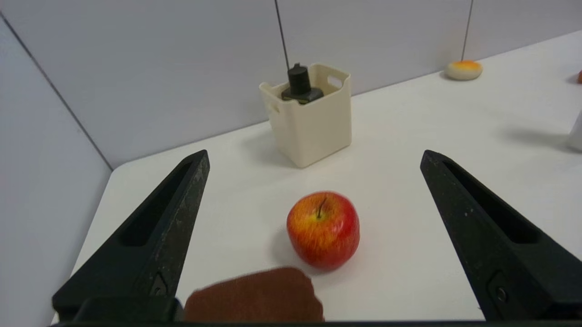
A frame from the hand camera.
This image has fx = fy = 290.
which nearer the point at (456, 148) or the apple at (323, 230):
apple at (323, 230)
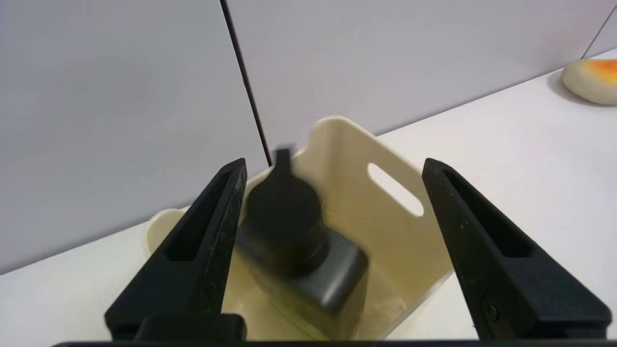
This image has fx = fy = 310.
which nearer the white box at (419, 251) or the point at (216, 150):
white box at (419, 251)
